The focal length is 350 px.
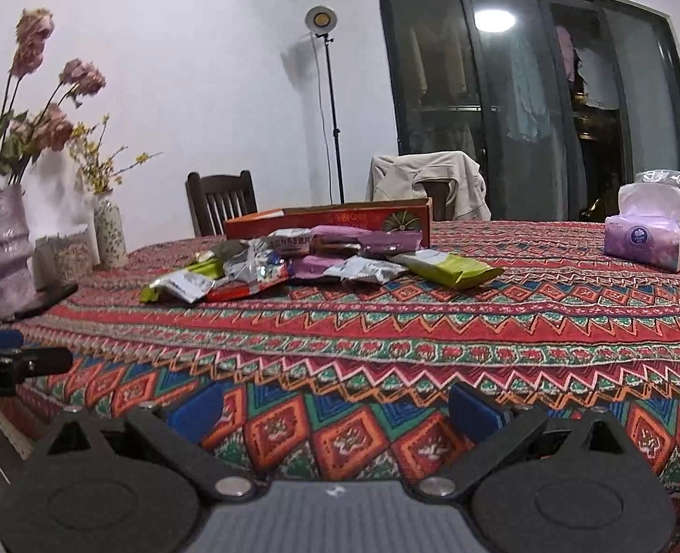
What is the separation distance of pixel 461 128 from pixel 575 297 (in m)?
2.718

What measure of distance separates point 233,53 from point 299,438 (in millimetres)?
1727

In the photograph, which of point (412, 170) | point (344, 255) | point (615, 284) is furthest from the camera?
point (412, 170)

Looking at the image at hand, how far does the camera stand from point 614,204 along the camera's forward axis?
282.7 cm

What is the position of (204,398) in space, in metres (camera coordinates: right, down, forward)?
(-0.047, 0.041, 0.108)

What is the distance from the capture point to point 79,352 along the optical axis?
9.95 inches

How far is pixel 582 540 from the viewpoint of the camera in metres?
0.031

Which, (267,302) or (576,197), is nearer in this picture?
(267,302)

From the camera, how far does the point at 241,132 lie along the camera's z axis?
1.462 m

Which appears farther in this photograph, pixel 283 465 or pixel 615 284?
pixel 615 284

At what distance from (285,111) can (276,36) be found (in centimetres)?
52.0

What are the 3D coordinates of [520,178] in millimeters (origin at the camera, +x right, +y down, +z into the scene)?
(1391, -779, 2351)

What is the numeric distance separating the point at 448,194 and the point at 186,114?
3.618ft

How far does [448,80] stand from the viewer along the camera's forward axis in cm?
228.6

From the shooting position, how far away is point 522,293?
293 millimetres

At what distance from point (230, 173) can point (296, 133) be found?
0.814 metres

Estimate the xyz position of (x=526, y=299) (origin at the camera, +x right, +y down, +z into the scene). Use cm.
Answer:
(16.5, 1.8, 27.5)

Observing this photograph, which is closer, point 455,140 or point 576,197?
point 576,197

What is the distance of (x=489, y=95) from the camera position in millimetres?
1877

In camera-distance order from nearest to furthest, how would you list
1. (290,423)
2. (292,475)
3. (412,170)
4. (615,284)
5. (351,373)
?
1. (292,475)
2. (290,423)
3. (351,373)
4. (615,284)
5. (412,170)

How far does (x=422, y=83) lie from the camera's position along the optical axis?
2.333 meters

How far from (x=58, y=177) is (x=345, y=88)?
5.901 feet

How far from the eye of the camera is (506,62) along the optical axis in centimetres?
207.3
